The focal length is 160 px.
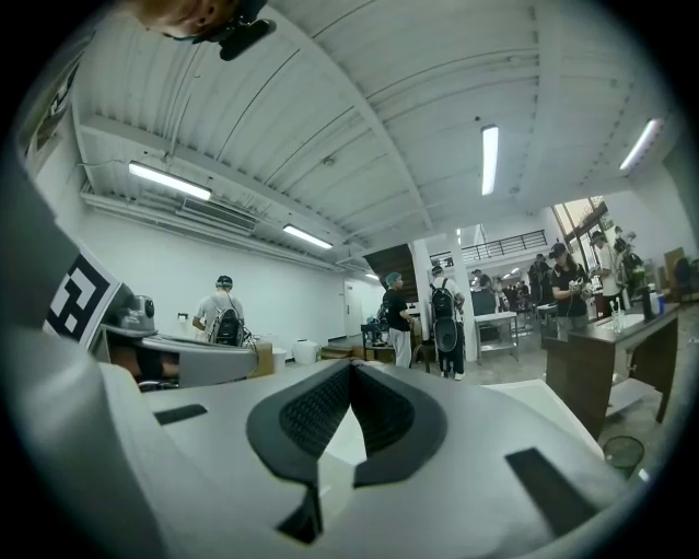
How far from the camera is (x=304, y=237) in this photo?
3072mm

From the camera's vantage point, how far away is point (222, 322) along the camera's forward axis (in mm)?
1345

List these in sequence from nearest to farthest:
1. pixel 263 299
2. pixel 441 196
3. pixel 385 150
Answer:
pixel 385 150
pixel 441 196
pixel 263 299

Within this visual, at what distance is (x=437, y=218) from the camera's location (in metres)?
3.25

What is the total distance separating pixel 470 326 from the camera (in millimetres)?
2623

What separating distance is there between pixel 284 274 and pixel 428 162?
3851 mm

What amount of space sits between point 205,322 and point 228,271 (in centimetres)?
196.3

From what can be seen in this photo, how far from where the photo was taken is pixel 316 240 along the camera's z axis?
322.0cm

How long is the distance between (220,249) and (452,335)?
4.43 m

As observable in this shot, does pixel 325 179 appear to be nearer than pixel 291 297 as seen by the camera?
Yes

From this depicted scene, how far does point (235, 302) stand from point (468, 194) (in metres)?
3.89

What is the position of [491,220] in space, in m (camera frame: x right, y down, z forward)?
(2.901, -1.212, 2.665)

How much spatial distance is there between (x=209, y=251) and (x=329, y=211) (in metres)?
2.56

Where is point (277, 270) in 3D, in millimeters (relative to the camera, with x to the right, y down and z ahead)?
(-1820, -223, 3969)

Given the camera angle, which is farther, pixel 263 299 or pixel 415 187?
pixel 263 299

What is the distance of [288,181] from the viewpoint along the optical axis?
6.848ft

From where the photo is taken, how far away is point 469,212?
2.92 meters

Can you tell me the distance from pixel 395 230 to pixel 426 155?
6.668 feet

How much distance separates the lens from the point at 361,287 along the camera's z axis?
6.84m

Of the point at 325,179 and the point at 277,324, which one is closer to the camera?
the point at 325,179

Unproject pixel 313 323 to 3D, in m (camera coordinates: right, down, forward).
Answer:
(-1.027, 1.248, 4.558)

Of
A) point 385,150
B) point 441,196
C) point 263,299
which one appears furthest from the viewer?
point 263,299

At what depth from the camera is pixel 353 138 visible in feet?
5.05
